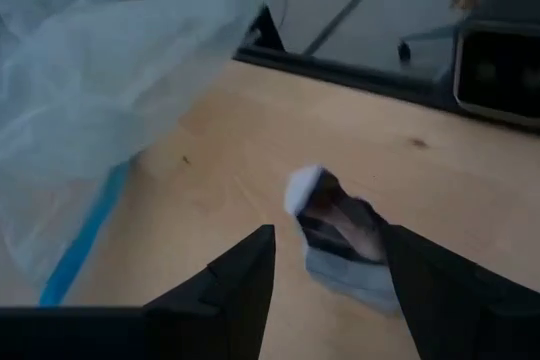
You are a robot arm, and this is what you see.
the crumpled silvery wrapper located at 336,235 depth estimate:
148mm
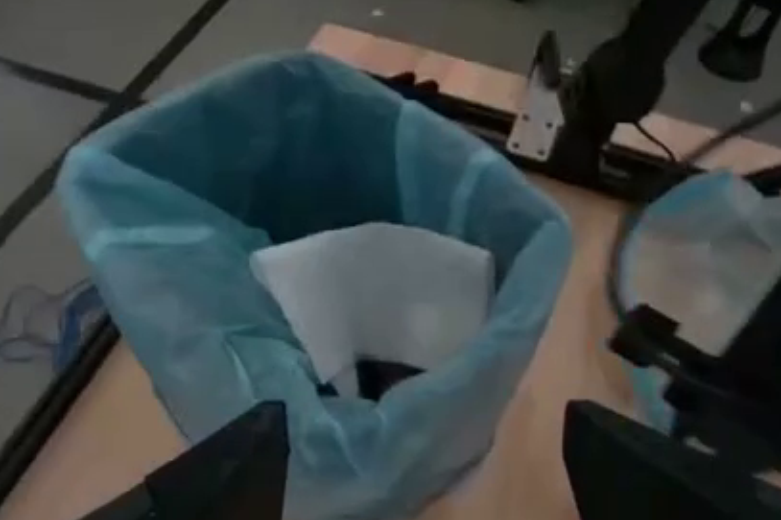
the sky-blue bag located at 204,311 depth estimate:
272mm
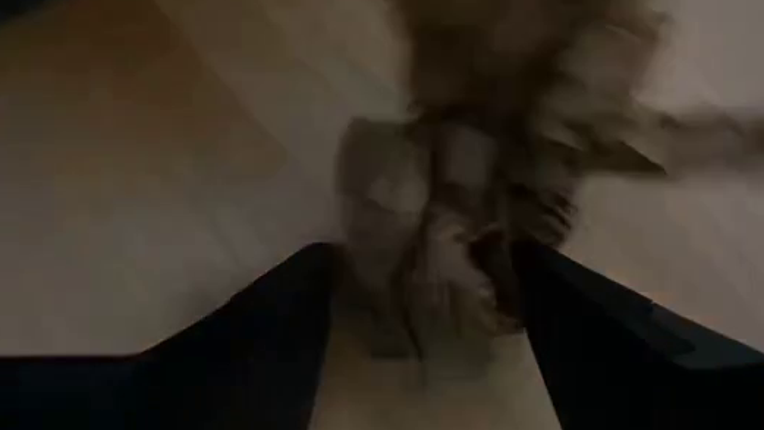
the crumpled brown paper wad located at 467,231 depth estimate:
98mm
